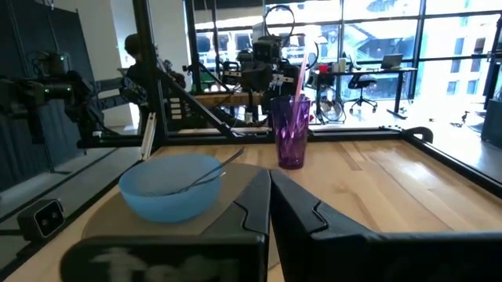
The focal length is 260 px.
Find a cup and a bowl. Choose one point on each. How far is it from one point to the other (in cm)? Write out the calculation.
Cup: at (290, 110), depth: about 54.1 cm
Bowl: at (165, 175), depth: about 49.5 cm
Offset across the image: about 28.3 cm
Depth offset = 54.1 - 49.5 = 4.6 cm
Straight-line distance = sqrt(offset across the image^2 + depth offset^2) = sqrt(28.3^2 + 4.6^2) = 28.7 cm
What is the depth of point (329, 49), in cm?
458.2
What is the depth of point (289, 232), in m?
0.075
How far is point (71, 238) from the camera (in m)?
0.385
